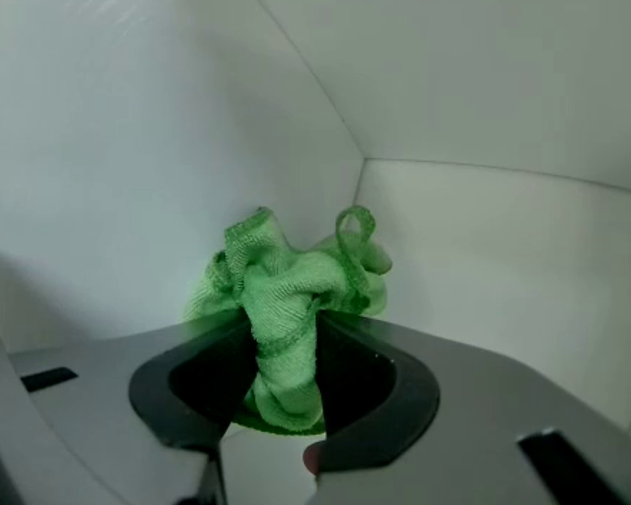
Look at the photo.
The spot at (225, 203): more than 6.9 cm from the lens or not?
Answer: Yes.
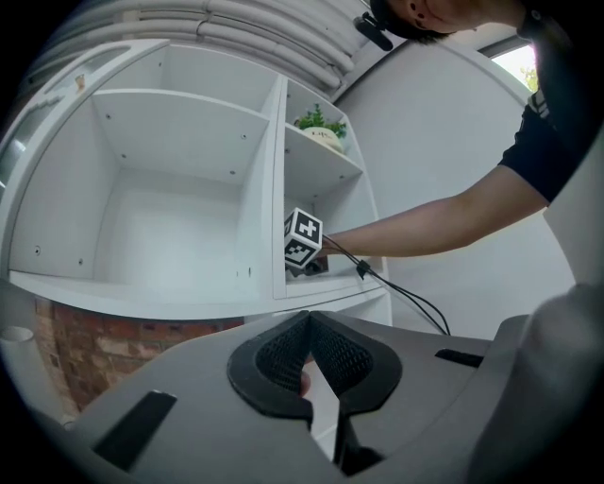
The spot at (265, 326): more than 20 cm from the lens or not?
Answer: No.
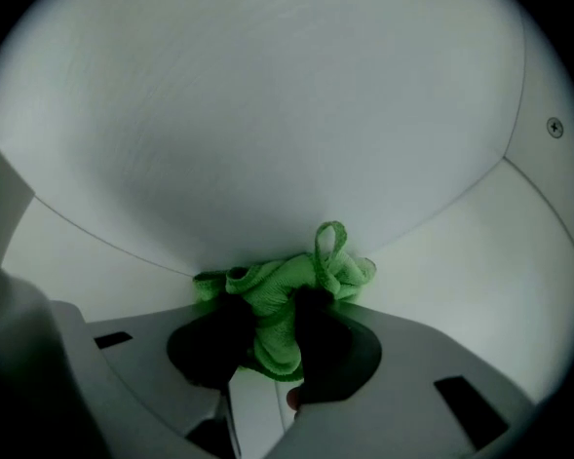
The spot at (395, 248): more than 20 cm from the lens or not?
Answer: No.
